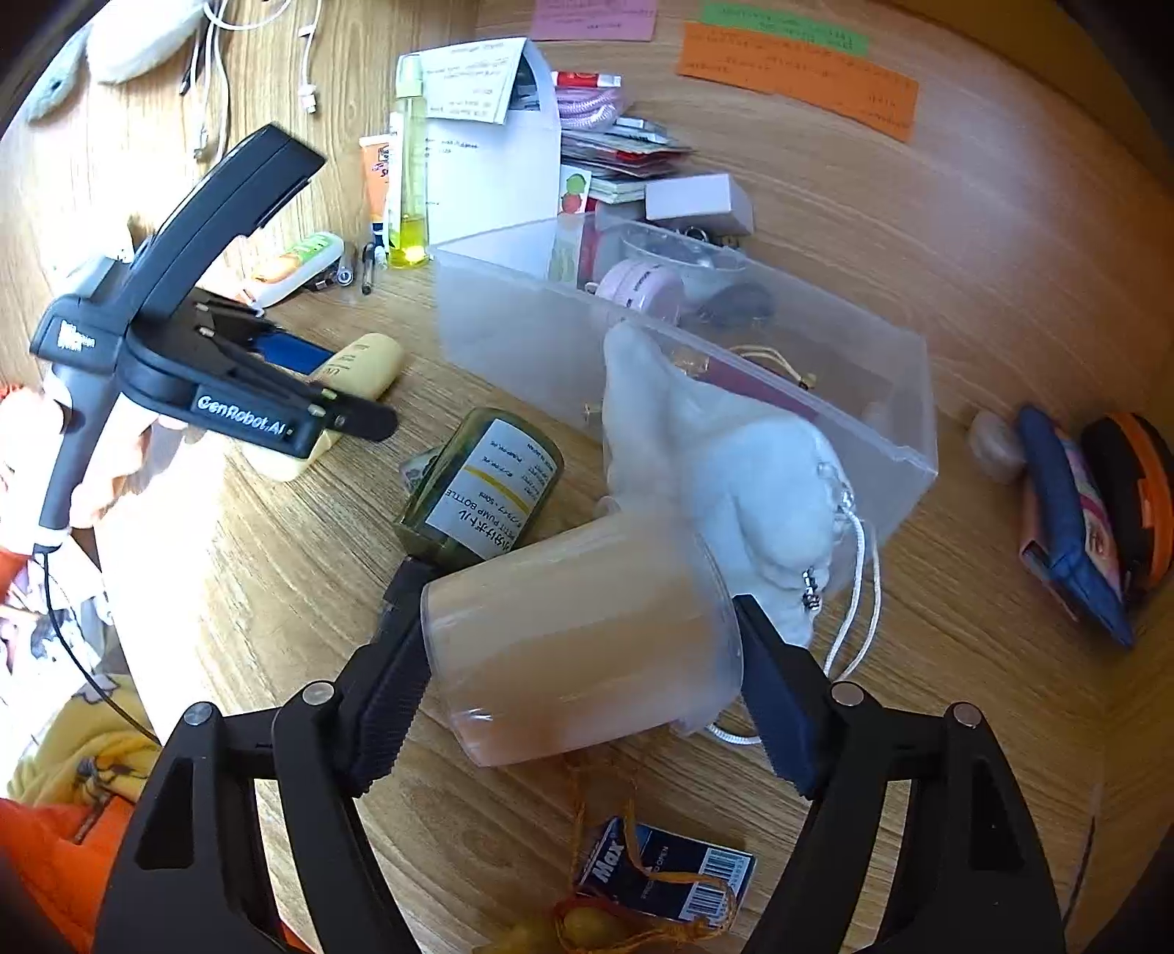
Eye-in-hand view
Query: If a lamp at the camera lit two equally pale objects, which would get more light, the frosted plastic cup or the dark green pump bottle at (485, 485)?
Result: the frosted plastic cup
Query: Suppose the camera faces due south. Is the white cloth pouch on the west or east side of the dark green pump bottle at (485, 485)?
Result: west
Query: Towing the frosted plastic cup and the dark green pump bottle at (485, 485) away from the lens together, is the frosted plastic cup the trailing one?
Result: yes
